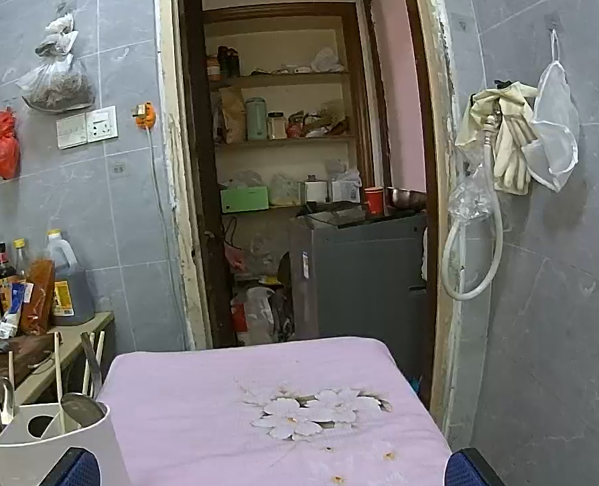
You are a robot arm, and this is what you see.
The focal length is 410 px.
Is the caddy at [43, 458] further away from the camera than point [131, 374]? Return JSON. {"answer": false}
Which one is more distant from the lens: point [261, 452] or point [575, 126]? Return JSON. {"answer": "point [575, 126]"}
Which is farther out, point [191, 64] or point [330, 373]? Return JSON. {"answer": "point [191, 64]"}
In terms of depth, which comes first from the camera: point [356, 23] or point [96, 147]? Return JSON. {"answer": "point [96, 147]"}
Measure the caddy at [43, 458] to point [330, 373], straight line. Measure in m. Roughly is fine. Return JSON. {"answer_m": 0.45}
